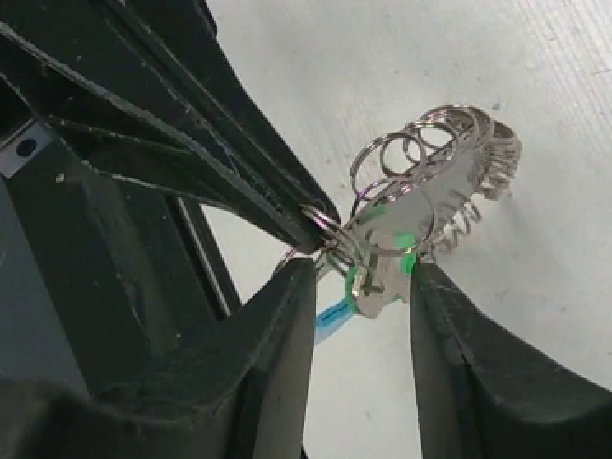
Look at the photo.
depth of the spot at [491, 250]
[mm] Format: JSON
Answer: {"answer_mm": 404}
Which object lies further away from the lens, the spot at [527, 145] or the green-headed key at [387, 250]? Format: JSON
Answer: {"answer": "spot at [527, 145]"}
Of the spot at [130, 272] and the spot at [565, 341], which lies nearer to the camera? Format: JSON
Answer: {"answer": "spot at [565, 341]"}
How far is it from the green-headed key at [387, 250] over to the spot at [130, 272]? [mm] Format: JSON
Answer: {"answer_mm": 378}
